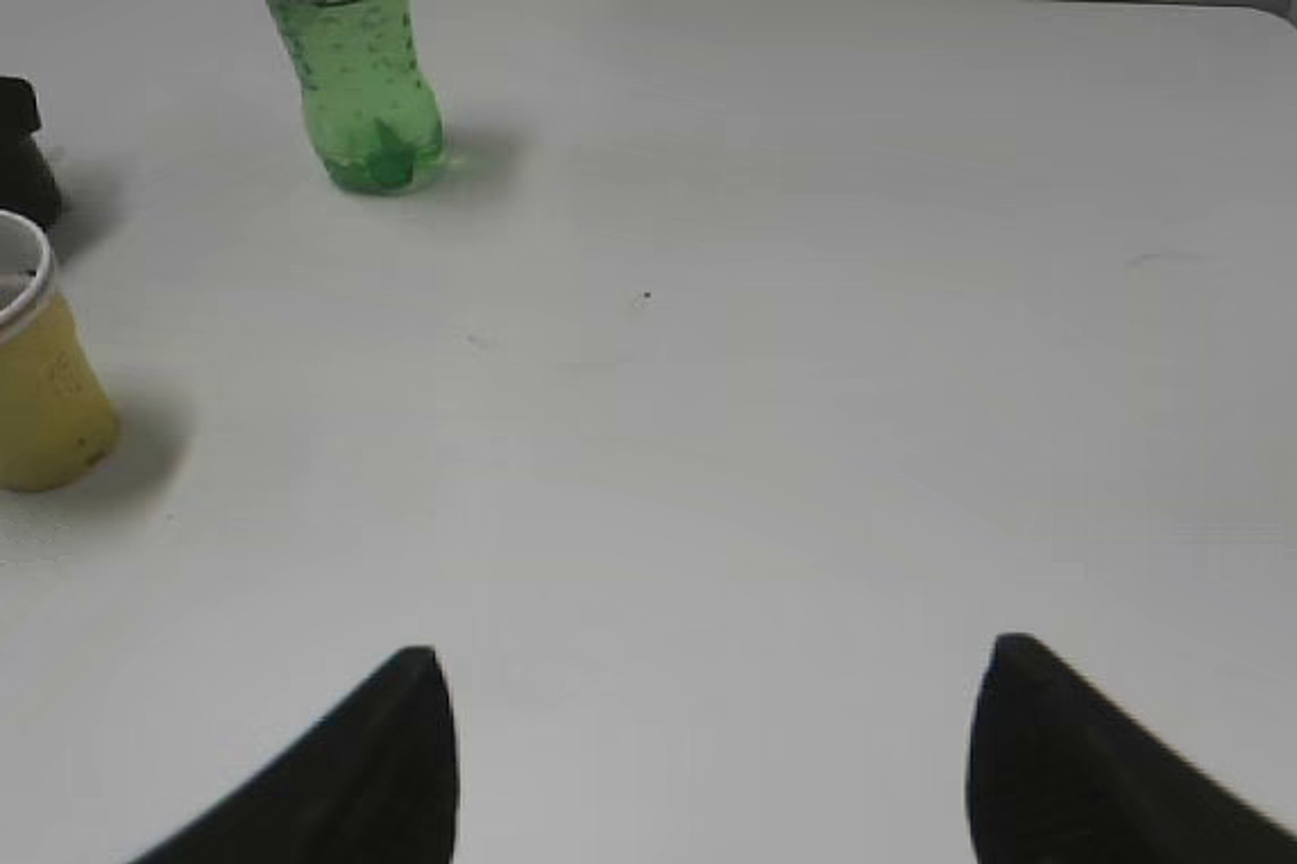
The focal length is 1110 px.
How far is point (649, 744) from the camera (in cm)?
35.4
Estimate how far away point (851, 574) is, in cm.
39.2
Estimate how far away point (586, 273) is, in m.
0.490
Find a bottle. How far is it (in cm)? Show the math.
Location: (370, 107)
Endpoints: (305, 104), (420, 71)
Size in pixels = sqrt((420 - 305)**2 + (104 - 71)**2) = 120 px
Physical size ~ 5.1 cm
Depth = focal length * physical size / size in pixels = 1110 * 5.1 / 120 = 47.2 cm
